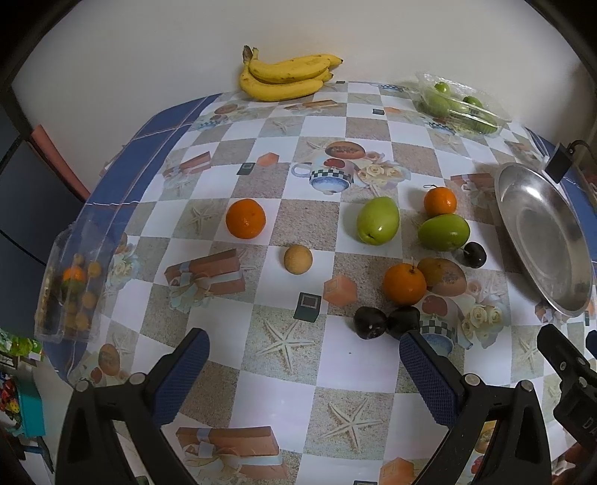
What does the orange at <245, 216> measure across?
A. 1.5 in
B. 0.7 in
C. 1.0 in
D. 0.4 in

A

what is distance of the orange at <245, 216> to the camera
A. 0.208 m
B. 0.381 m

A

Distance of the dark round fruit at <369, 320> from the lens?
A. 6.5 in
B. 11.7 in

A

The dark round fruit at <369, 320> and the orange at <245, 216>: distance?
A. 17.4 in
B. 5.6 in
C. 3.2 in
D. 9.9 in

B

